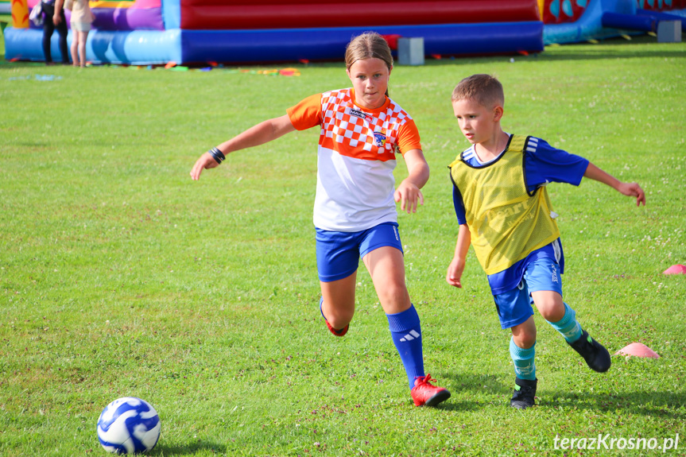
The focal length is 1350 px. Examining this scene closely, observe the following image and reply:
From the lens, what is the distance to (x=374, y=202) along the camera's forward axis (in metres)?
8.87

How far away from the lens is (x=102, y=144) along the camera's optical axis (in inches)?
920

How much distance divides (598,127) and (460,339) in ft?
49.2

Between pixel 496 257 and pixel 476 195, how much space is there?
40 centimetres

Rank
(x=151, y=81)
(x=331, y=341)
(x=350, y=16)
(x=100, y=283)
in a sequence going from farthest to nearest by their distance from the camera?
(x=350, y=16)
(x=151, y=81)
(x=100, y=283)
(x=331, y=341)

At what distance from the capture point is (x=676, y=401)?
26.2 ft

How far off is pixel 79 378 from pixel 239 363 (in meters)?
1.12

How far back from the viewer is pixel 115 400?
299 inches

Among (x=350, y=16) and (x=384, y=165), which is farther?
(x=350, y=16)

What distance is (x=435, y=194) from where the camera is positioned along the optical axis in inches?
696

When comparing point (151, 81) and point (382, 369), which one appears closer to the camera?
point (382, 369)

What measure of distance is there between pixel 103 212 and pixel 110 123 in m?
10.3

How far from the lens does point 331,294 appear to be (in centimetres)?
931

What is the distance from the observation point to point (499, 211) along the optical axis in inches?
316

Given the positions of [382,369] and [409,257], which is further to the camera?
[409,257]

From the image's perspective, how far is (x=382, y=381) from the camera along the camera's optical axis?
348 inches

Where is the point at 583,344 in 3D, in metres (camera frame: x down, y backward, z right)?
(0.68, -7.86, 1.40)

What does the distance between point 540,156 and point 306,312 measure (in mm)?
3743

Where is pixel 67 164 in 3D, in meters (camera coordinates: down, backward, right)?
(-0.97, -20.66, -4.21)

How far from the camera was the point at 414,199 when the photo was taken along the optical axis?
724 centimetres

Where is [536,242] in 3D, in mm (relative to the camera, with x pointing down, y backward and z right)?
(79, -7902, 1132)

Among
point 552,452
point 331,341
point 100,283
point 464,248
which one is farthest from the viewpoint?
point 100,283

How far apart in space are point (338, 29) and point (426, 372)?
32.9m
